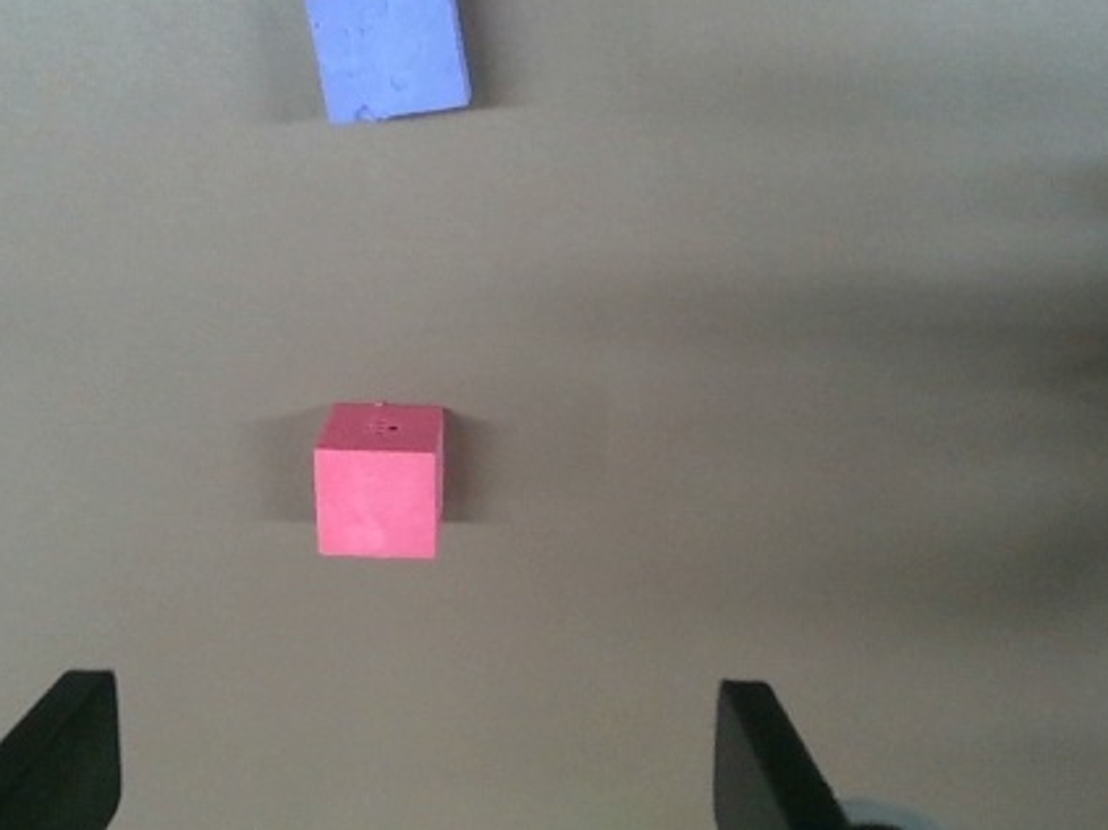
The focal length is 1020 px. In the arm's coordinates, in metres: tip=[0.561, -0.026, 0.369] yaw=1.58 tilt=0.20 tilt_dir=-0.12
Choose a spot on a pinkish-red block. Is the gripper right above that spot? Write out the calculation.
Pinkish-red block: pixel (381, 485)
Spot straight below the gripper: (480, 271)
Error right in the image ~ -0.050 m
Error up in the image ~ -0.097 m
Image right, in the arm's axes = (cos(yaw), sin(yaw)) = (cos(1.58), sin(1.58)) = (-0.009, 1.000)
Image up, in the arm's axes = (-sin(yaw), cos(yaw)) = (-1.000, -0.009)
Move = error right * image right + error up * image up = -0.050 * (-0.009, 1.000) + (-0.097) * (-1.000, -0.009) = (0.097, -0.049) m
Goal = tip + move = (0.561, -0.026) + (0.097, -0.049) = (0.658, -0.075) m
Length of the move = sqrt(0.097**2 + (-0.049)**2) = 0.109 m
Lined up (within 0.02 m)? 0.109 >= 0.02, so no
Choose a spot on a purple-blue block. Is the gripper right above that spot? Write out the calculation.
Purple-blue block: pixel (396, 45)
Spot straight below the gripper: (480, 271)
Error right in the image ~ -0.032 m
Error up in the image ~ 0.112 m
Image right, in the arm's axes = (cos(yaw), sin(yaw)) = (cos(1.58), sin(1.58)) = (-0.009, 1.000)
Image up, in the arm's axes = (-sin(yaw), cos(yaw)) = (-1.000, -0.009)
Move = error right * image right + error up * image up = -0.032 * (-0.009, 1.000) + 0.112 * (-1.000, -0.009) = (-0.112, -0.033) m
Goal = tip + move = (0.561, -0.026) + (-0.112, -0.033) = (0.449, -0.059) m
Length of the move = sqrt((-0.112)**2 + (-0.033)**2) = 0.117 m
Lined up (within 0.02 m)? 0.117 >= 0.02, so no
